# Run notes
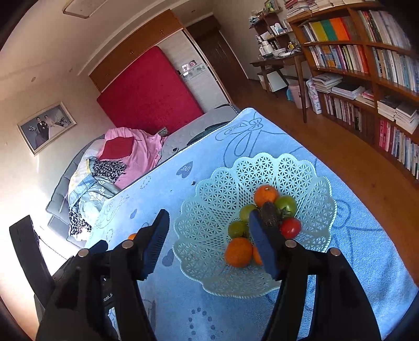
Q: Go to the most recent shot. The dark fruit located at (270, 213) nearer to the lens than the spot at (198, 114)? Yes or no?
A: Yes
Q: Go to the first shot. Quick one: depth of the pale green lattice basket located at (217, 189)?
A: Approximately 279 mm.
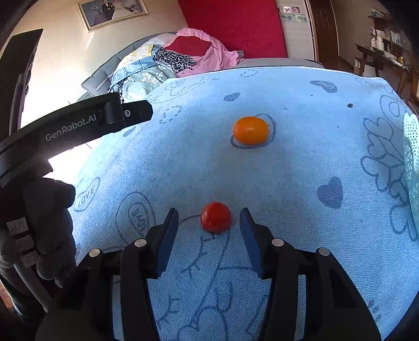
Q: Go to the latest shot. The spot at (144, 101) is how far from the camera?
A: About 119 mm.
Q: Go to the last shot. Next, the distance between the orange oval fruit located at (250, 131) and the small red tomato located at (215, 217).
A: About 107 mm, straight-line.
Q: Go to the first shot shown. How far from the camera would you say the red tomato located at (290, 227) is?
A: About 169 mm from the camera.
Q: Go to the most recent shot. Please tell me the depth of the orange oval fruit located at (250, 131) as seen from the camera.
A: 177 mm from the camera.
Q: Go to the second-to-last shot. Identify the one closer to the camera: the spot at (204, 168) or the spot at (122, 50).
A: The spot at (204, 168) is nearer.
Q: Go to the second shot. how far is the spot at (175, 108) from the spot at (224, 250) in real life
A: Approximately 303 mm.
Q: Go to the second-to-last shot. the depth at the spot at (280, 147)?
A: It's 327 mm away.
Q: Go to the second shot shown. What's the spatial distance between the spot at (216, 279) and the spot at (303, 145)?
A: My estimate is 173 mm.
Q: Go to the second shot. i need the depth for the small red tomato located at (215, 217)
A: I'd say 128 mm.
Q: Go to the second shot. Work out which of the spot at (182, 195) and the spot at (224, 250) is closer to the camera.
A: That's the spot at (224, 250).
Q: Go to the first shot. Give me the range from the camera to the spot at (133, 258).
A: Estimated at 71 mm.
